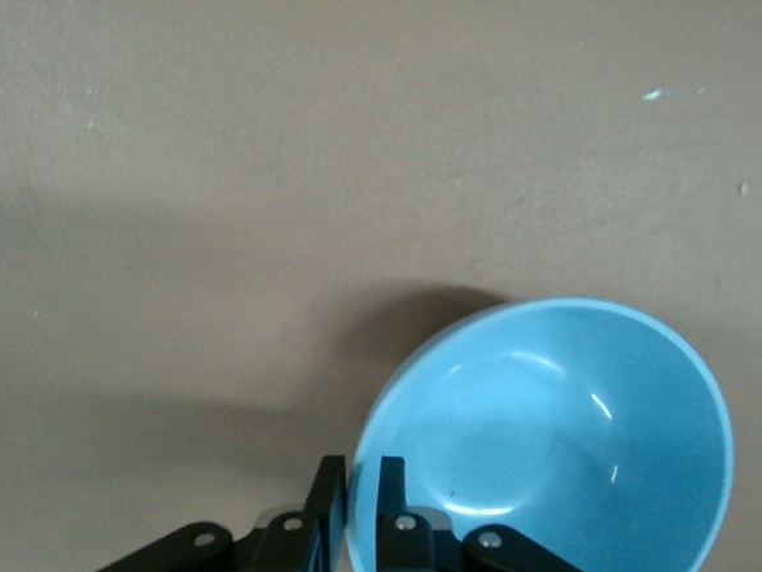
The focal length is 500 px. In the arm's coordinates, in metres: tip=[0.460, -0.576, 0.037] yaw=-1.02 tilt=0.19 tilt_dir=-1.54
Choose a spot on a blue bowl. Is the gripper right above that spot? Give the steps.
Blue bowl: at (564, 420)
Where the gripper would land: (362, 506)
Error right in the image ≈ 0.081 m
Error up in the image ≈ 0.015 m
Image right, in the arm's axes = (cos(yaw), sin(yaw)) = (cos(-1.02), sin(-1.02)) = (0.523, -0.852)
Image up, in the arm's axes = (-sin(yaw), cos(yaw)) = (0.852, 0.523)
Move = error right * image right + error up * image up = 0.081 * (0.523, -0.852) + 0.015 * (0.852, 0.523) = (0.055, -0.061) m
Target = tip + move = (0.460, -0.576) + (0.055, -0.061) = (0.515, -0.637) m
Distance to move = sqrt(0.055^2 + (-0.061)^2) = 0.082 m
Lined up (within 0.02 m)? 0.082 >= 0.02, so no
